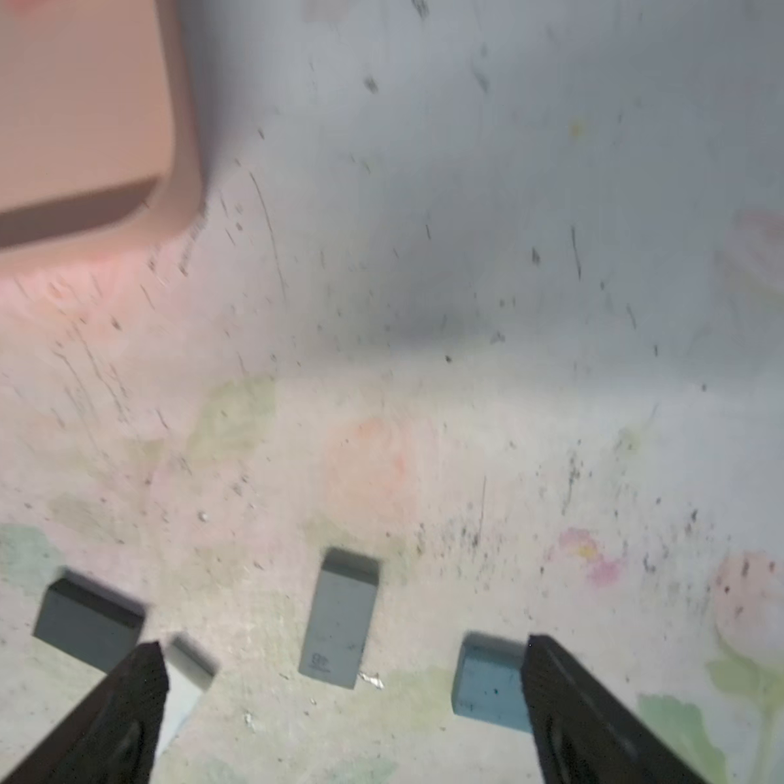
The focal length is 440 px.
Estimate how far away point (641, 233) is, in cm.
16.9
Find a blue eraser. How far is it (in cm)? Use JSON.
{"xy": [490, 686], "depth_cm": 18.1}
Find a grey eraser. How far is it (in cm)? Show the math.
Location: (337, 621)
Endpoints: (310, 610), (370, 624)
Apparent size = √((370 - 310)² + (624 - 610)²) = 62 px
Physical size ≈ 2.5 cm
Distance from the camera = focal length × physical size / apparent size = 440 × 2.5 / 62 = 17.7 cm
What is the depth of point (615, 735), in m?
0.07
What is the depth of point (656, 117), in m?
0.17
